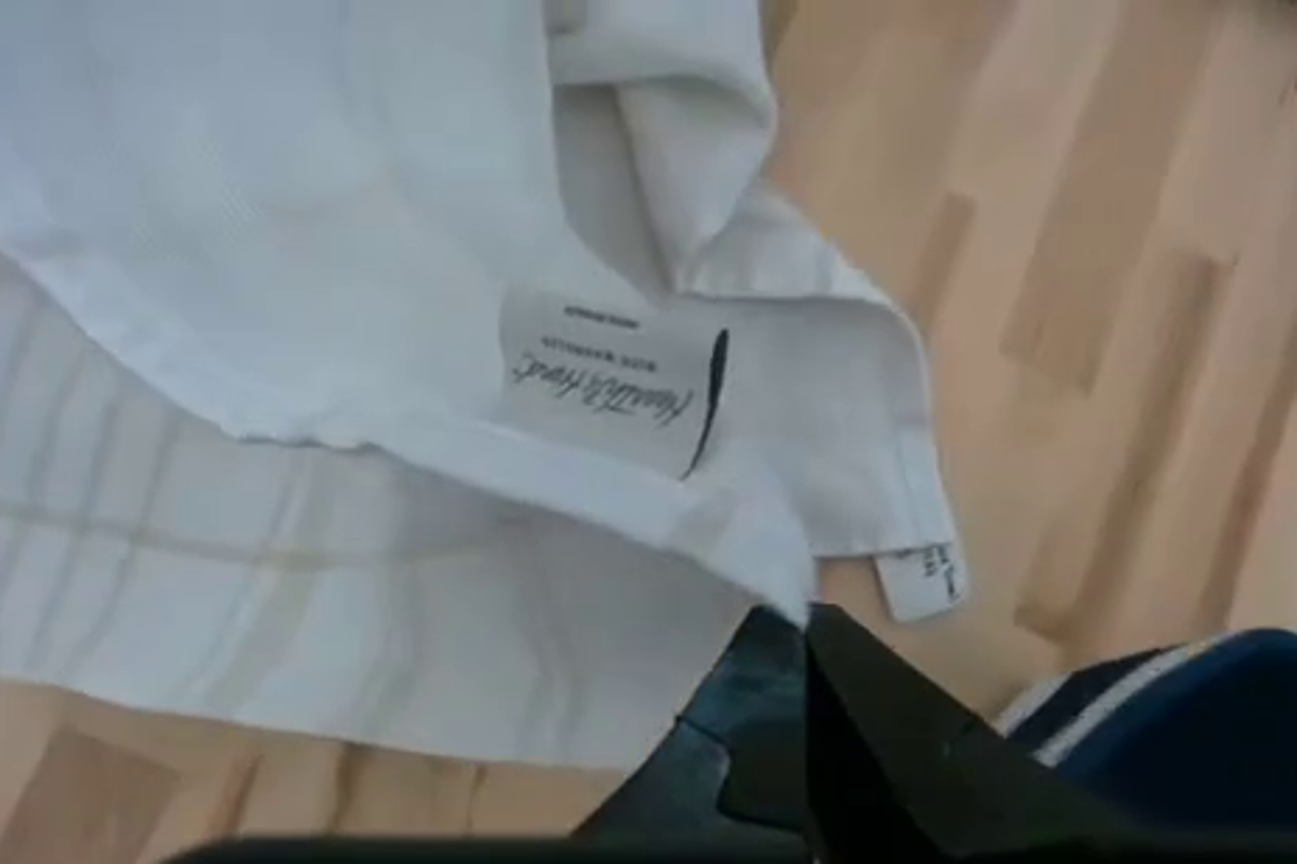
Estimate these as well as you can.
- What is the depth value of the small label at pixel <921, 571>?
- Looking through the camera, the small label at pixel <921, 571> is about 0.365 m away.
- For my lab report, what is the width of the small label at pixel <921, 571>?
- The real width of the small label at pixel <921, 571> is roughly 0.035 m.
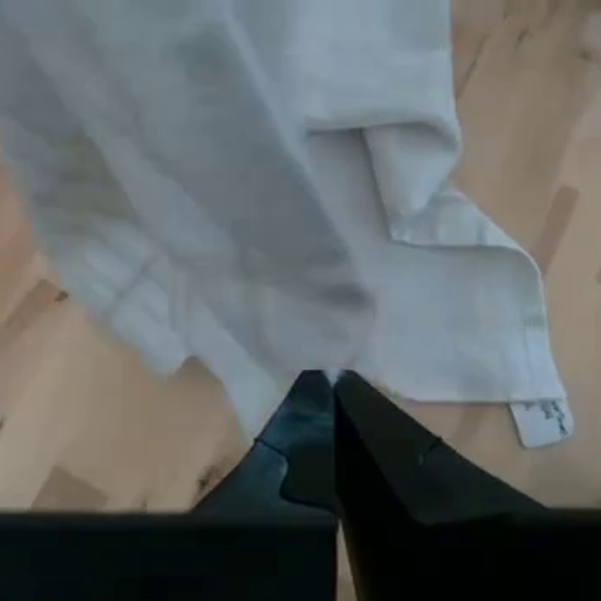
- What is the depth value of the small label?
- Looking through the camera, the small label is about 0.356 m away.
